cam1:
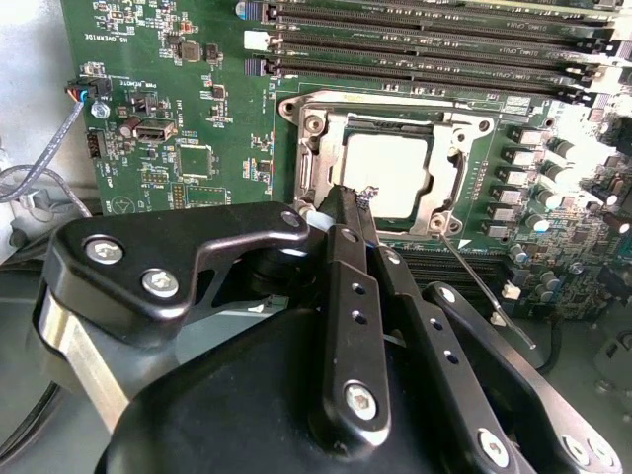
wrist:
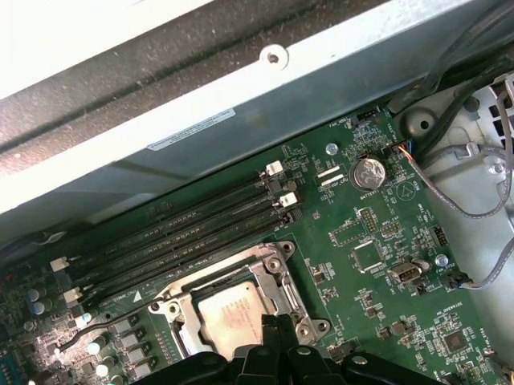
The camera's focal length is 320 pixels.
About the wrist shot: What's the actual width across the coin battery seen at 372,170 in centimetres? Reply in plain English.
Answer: Close to 2.0cm.
